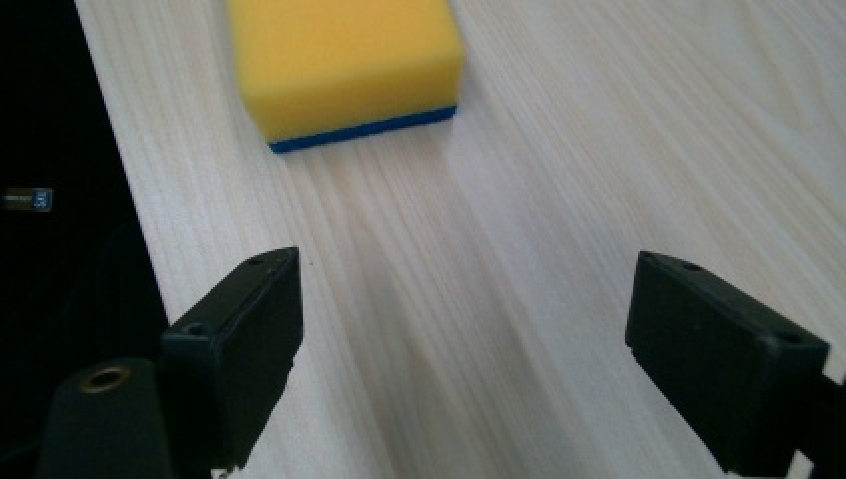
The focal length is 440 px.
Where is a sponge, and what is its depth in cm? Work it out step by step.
Location: (348, 64)
Endpoints: (238, 75), (459, 75)
Apparent size = 459 − 238 = 221 px
Actual size ≈ 6.8 cm
Distance from the camera = focal length × actual size ÷ apparent size = 440 × 6.8 ÷ 221 = 13.5 cm
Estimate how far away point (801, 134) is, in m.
0.165
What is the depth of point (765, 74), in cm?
17.3
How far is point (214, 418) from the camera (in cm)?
6.2
